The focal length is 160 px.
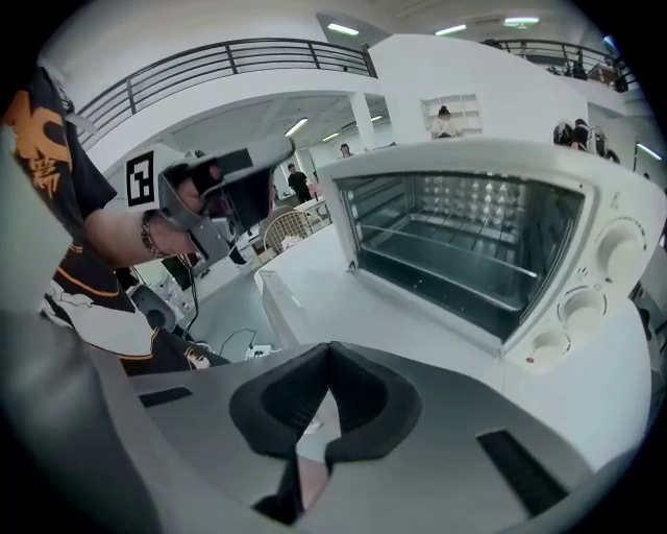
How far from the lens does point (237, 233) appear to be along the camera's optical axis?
0.626 ft

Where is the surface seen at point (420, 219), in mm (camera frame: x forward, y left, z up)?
(382, -242, 122)

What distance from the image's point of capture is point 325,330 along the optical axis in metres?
0.306

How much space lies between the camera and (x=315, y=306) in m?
0.370

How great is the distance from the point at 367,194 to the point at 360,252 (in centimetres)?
12.8

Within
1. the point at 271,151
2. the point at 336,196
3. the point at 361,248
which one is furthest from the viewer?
the point at 361,248

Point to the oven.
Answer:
(470, 241)

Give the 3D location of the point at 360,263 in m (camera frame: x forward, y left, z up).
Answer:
(0.364, -0.069, 0.004)

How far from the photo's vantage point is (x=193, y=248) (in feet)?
0.494

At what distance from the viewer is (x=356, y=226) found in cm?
32.7

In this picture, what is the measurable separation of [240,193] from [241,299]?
209.3cm

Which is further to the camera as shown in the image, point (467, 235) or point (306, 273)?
point (306, 273)

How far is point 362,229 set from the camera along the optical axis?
0.336m

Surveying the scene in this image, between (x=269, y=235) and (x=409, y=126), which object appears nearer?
(x=269, y=235)

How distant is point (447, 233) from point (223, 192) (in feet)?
1.401

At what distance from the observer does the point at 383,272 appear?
1.085 ft

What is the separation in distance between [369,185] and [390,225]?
11.8cm

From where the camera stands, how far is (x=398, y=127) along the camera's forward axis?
2.632 m

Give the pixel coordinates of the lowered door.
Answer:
(448, 265)
